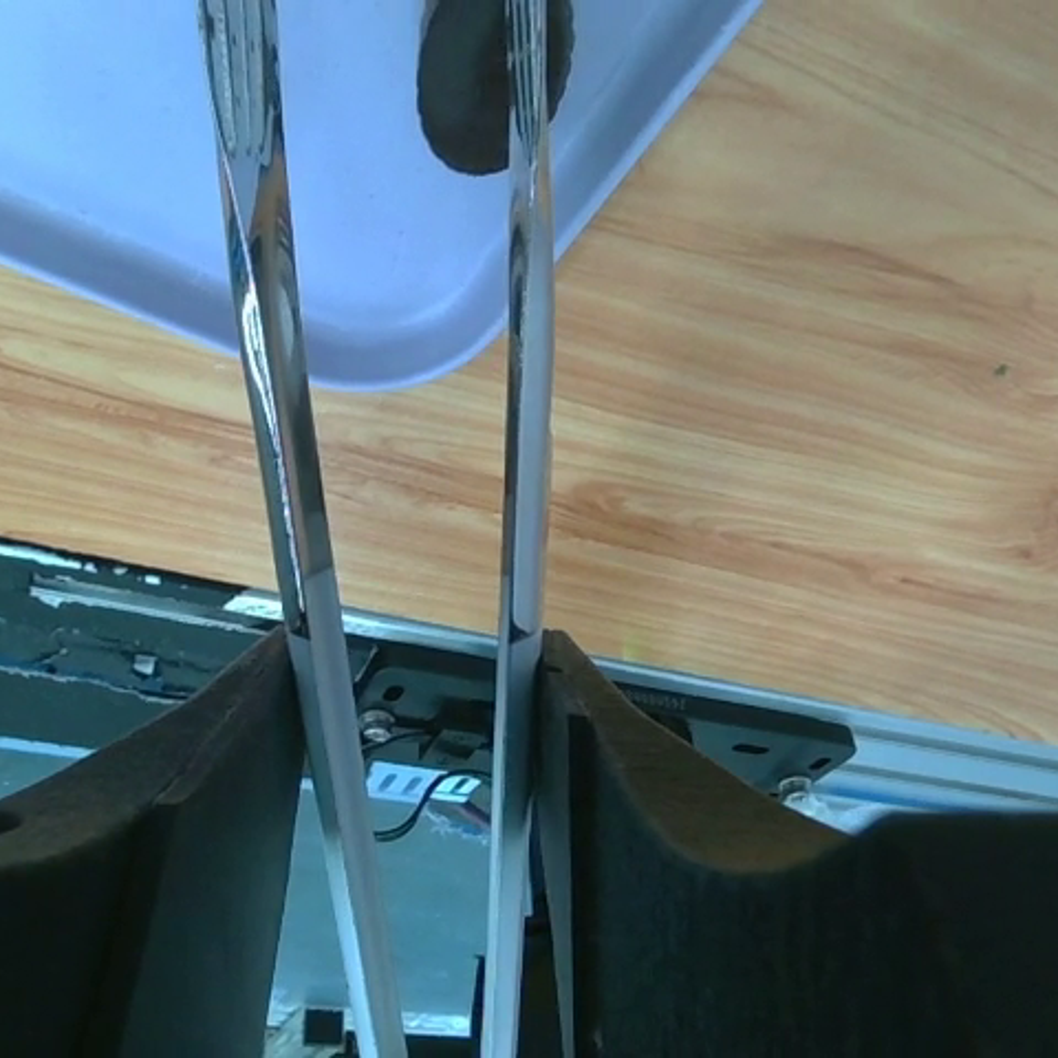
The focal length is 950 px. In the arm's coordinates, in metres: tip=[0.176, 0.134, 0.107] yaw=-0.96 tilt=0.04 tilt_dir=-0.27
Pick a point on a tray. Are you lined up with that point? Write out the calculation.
Tray: at (3, 122)
Spot straight below the gripper: (421, 314)
Gap right in the picture ≈ -0.075 m
Gap up in the picture ≈ 0.044 m
Picture right, in the arm's axes = (cos(yaw), sin(yaw)) = (cos(-0.96), sin(-0.96)) = (0.574, -0.819)
Picture up, in the arm's axes = (-sin(yaw), cos(yaw)) = (0.819, 0.574)
Move = gap right × picture right + gap up × picture up = -0.075 × (0.574, -0.819) + 0.044 × (0.819, 0.574) = (-0.007, 0.087) m
Target = tip + move = (0.176, 0.134) + (-0.007, 0.087) = (0.169, 0.221) m
Length of the move = √((-0.007)² + 0.087²) = 0.087 m
Lined up (within 0.02 m)? 0.087 ≥ 0.02, so no
